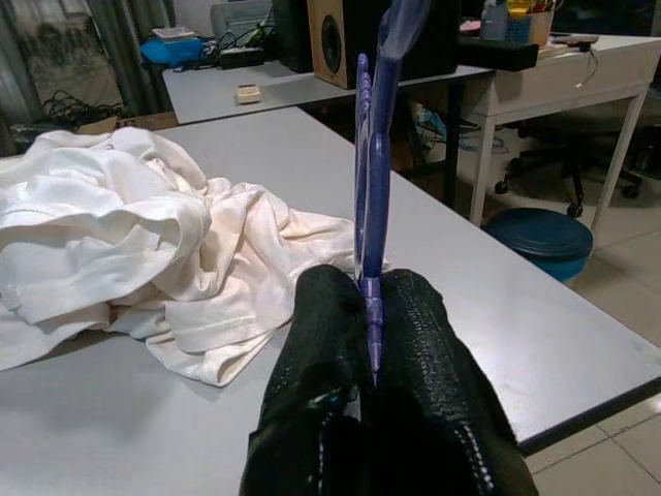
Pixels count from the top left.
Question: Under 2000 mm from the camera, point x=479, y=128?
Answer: yep

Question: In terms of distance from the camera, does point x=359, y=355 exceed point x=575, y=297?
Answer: nope

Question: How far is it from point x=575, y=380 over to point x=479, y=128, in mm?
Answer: 903 mm

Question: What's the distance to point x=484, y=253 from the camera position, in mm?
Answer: 344 mm

